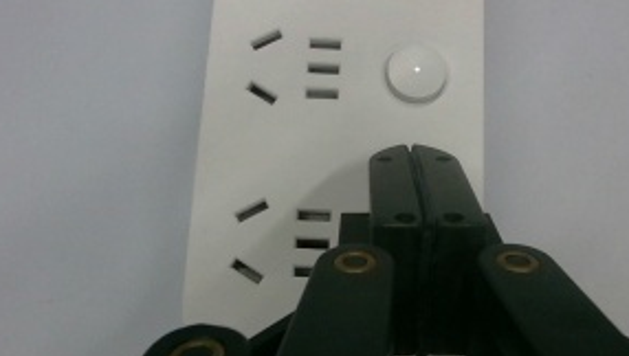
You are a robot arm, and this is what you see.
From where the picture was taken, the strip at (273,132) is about 120 millimeters away.
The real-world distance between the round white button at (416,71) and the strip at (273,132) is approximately 38 millimeters.
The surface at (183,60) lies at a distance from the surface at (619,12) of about 142 millimeters.
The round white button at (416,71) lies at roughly 118 millimeters from the camera.
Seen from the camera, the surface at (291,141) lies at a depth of 119 millimeters.
